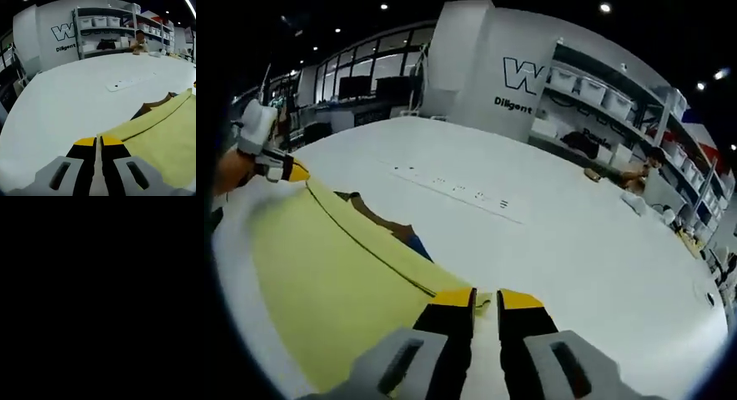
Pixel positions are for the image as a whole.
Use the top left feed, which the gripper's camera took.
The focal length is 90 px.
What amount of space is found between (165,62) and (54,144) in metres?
0.831

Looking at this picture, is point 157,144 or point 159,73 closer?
point 157,144

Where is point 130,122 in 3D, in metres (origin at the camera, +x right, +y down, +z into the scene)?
(0.053, 0.039, 0.131)

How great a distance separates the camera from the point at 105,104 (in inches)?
8.46

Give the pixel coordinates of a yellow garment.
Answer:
(171, 135)

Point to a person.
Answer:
[139, 40]

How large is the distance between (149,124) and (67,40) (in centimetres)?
244.8

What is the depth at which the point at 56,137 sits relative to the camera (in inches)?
5.98

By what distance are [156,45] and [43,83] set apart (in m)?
1.516

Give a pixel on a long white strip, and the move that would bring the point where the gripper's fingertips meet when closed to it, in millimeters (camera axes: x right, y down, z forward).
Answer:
(124, 83), offset (92, -101, 162)

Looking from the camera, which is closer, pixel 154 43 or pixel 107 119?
pixel 107 119

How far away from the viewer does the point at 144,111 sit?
16.7cm

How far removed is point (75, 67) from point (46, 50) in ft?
6.398

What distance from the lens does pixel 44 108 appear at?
0.761 ft

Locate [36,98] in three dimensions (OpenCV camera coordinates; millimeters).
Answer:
(-250, 1, 292)

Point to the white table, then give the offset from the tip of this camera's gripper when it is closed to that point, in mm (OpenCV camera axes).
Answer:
(61, 102), offset (-111, -38, 123)

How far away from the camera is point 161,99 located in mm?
195

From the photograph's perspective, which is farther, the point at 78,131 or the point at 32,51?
the point at 32,51

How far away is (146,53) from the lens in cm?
83.9

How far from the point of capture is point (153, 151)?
91 millimetres

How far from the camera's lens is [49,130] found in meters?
0.165
